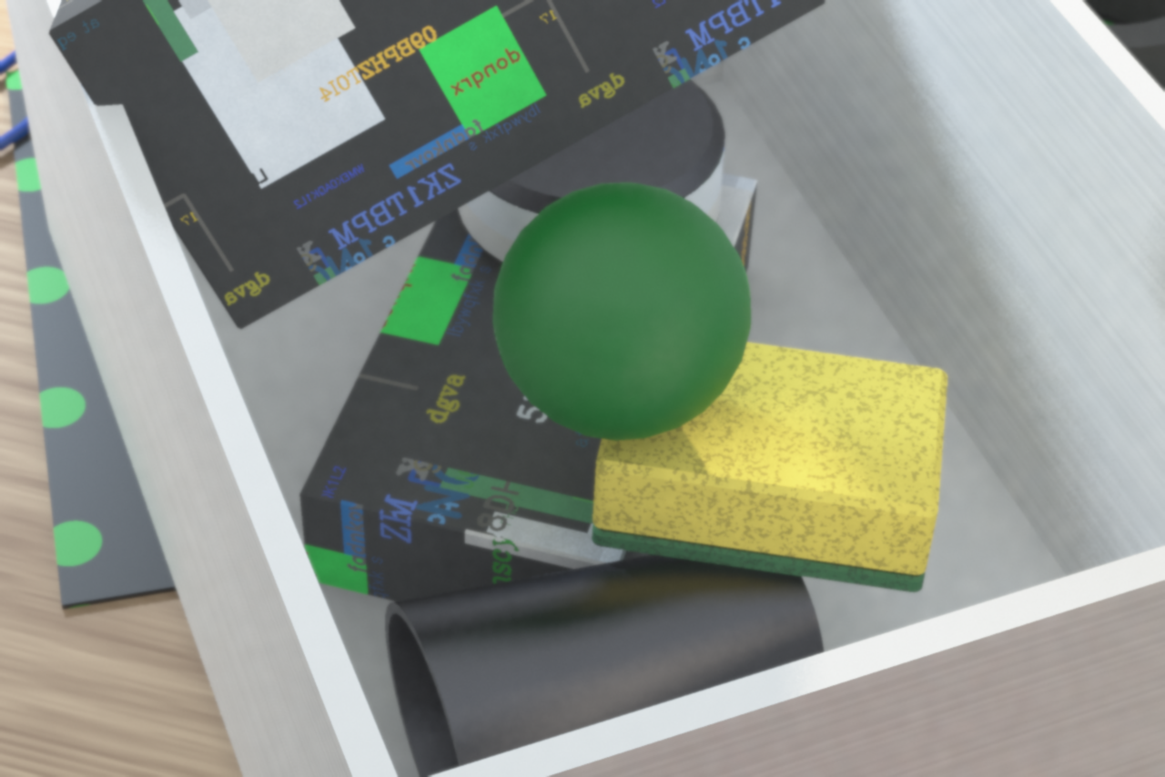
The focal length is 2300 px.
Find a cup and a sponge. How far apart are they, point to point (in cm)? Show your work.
Cup: at (582, 650), depth: about 59.4 cm
Sponge: at (789, 472), depth: about 60.2 cm
Difference across the image: about 7.1 cm
Depth difference = 60.2 - 59.4 = 0.8 cm
Straight-line distance = sqrt(difference across the image^2 + depth difference^2) = sqrt(7.1^2 + 0.8^2) = 7.1 cm
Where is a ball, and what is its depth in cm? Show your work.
Pixel: (622, 311)
Edge pixels: (555, 201), (688, 421)
Size in pixels = sqrt((688 - 555)^2 + (421 - 201)^2) = 257 px
Actual size: about 6.5 cm
Distance = focal length * actual size / size in pixels = 2300 * 6.5 / 257 = 58.2 cm
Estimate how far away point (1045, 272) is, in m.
0.662
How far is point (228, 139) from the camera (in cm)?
58.6
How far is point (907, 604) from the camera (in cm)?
68.8
